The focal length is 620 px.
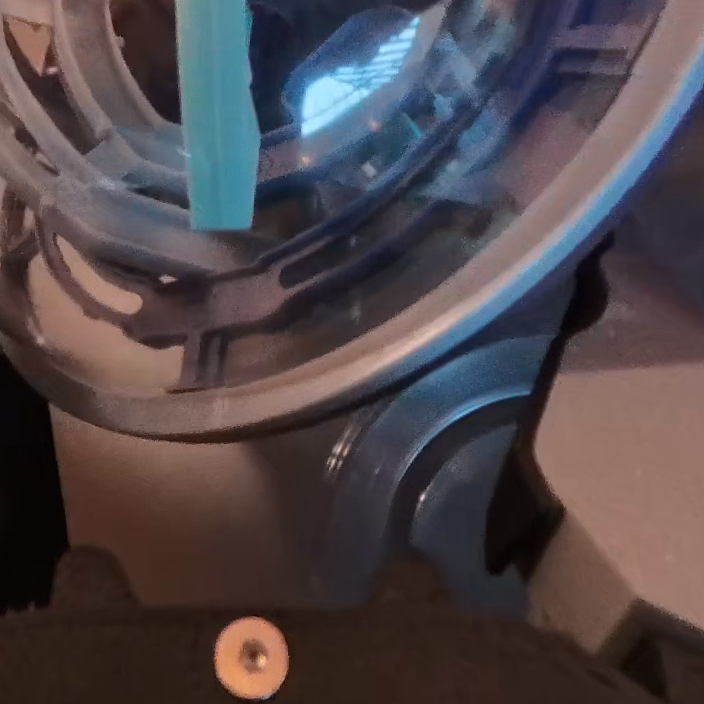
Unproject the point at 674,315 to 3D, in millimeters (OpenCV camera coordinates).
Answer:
(46, -7, 101)

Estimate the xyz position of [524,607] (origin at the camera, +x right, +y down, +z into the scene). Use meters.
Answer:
(0.035, 0.053, 0.160)

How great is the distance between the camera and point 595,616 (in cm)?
7.2

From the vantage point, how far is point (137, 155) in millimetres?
74

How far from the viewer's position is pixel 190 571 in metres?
0.18

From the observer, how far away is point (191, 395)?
0.279ft

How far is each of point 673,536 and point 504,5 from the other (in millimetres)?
61

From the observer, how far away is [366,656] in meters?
0.06

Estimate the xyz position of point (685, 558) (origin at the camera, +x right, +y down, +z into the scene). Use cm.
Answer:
(3.1, 1.8, 7.2)

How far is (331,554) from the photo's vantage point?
0.17 meters

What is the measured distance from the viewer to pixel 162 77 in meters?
0.07

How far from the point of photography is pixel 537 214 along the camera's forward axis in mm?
76

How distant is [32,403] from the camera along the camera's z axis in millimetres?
318
